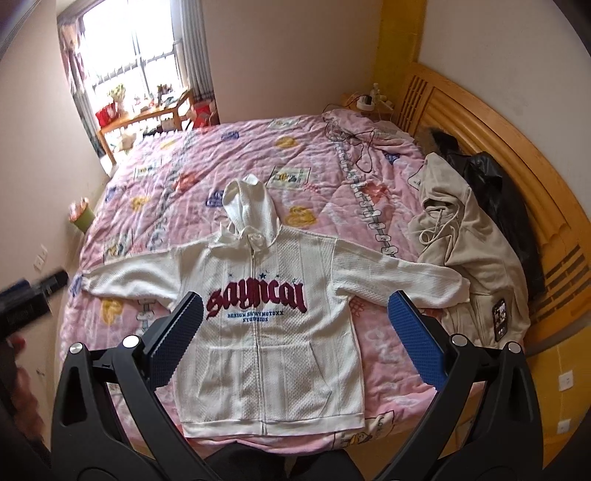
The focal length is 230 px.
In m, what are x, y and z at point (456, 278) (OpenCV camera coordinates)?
(0.551, 0.161, 0.649)

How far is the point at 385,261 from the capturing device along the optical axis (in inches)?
30.03

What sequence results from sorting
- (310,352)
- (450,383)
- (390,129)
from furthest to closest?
(390,129)
(310,352)
(450,383)

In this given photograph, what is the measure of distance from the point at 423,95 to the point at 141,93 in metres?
2.626

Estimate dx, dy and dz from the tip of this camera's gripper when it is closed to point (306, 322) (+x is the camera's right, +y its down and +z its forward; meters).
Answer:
(0.023, 0.229, 0.514)

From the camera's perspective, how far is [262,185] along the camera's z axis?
0.931m

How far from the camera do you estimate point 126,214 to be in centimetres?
88.1

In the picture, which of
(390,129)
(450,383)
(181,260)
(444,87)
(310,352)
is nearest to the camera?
(450,383)

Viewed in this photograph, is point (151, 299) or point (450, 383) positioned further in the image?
point (151, 299)

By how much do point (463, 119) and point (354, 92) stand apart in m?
1.141

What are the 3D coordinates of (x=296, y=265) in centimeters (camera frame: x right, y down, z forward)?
(-0.6, 11.0, 76.3)

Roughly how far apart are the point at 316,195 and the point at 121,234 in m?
0.907

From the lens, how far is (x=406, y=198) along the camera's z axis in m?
0.935

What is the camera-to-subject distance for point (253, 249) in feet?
2.587

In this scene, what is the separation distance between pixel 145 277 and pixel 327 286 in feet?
2.172

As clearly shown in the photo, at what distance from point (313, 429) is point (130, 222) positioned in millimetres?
1076

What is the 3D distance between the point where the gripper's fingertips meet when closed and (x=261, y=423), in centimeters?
58.7

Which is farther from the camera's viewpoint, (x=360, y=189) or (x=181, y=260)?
(x=360, y=189)

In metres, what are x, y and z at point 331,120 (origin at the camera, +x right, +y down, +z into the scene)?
(0.207, -0.700, 1.319)

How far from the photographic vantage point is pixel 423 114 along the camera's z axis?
116.3cm

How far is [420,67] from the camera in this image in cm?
107.4

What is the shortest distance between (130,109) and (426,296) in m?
2.954

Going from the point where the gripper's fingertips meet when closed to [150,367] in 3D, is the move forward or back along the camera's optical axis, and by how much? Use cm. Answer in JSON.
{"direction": "back", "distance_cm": 6.9}

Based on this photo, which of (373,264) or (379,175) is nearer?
(373,264)

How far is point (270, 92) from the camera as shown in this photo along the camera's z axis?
1.742 meters

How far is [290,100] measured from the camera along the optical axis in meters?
1.813

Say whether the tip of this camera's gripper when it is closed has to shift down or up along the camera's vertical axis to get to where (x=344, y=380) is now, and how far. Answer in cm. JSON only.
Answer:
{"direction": "down", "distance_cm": 37.7}
